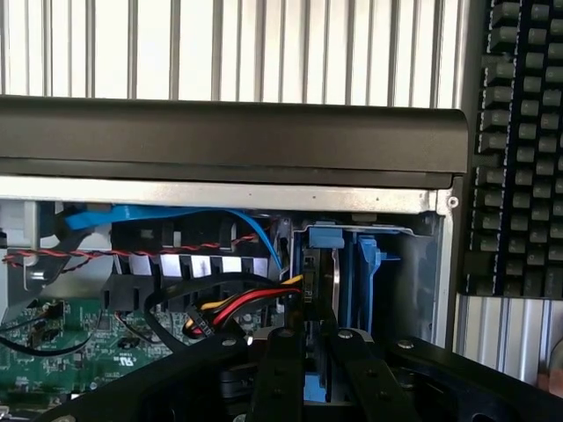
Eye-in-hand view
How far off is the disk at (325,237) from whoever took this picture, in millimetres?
167 mm
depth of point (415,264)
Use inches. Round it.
8 in
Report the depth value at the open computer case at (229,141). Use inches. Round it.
6 in
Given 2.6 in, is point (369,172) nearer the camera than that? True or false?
False
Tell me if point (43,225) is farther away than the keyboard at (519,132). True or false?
False
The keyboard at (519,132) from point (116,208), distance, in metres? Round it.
0.31 m
